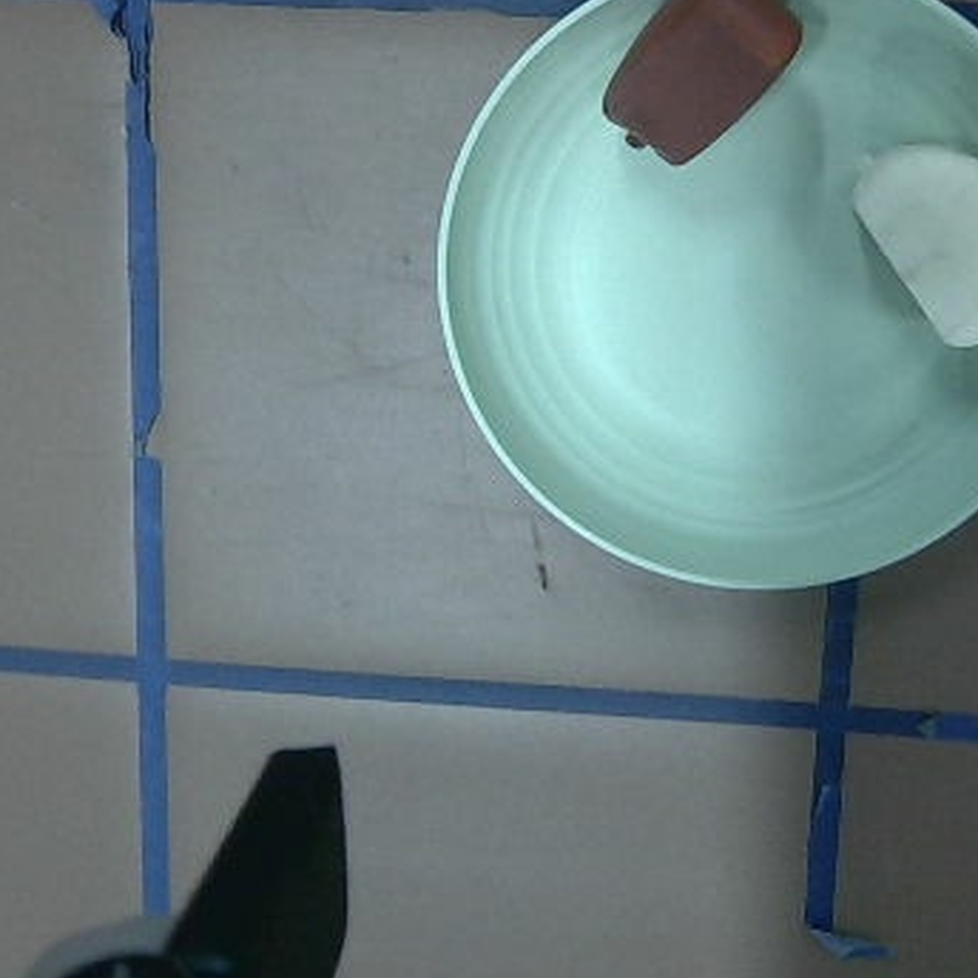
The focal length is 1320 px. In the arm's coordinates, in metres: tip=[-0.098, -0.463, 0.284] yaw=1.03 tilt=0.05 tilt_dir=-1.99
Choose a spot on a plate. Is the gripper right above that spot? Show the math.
Plate: pixel (692, 356)
Spot straight below the gripper: (722, 379)
Offset right in the picture ≈ -0.010 m
Offset up in the picture ≈ 0.008 m
Picture right, in the arm's axes = (cos(yaw), sin(yaw)) = (cos(1.03), sin(1.03)) = (0.515, 0.857)
Picture up, in the arm's axes = (-sin(yaw), cos(yaw)) = (-0.857, 0.515)
Move = offset right × picture right + offset up × picture up = -0.010 × (0.515, 0.857) + 0.008 × (-0.857, 0.515) = (-0.012, -0.004) m
Target = tip + move = (-0.098, -0.463) + (-0.012, -0.004) = (-0.110, -0.467) m
Distance to move = √((-0.012)² + (-0.004)²) = 0.013 m
Lined up (within 0.02 m)? 0.013 < 0.02, so yes
